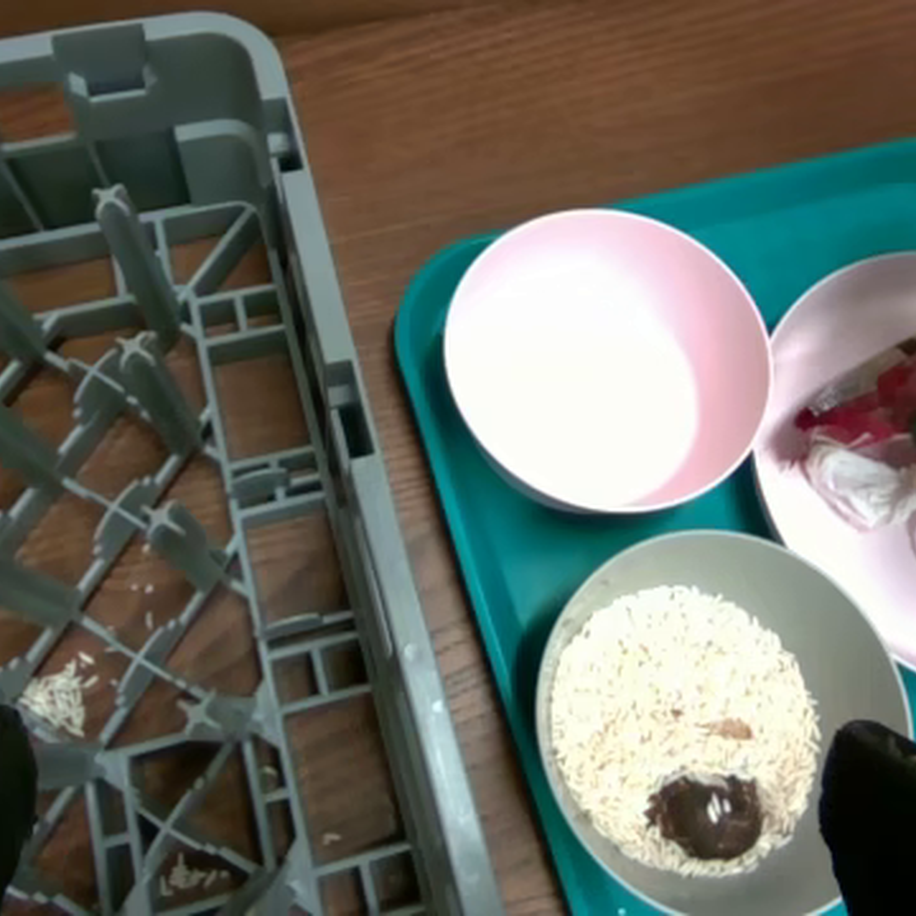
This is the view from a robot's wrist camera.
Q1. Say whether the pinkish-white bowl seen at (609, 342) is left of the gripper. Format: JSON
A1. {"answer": false}

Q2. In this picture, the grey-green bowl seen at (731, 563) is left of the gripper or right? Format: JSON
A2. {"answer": "right"}

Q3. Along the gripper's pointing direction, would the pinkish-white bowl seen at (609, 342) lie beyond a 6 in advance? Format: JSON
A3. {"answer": true}

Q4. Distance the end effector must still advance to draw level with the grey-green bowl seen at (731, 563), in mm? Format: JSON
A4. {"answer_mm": 171}

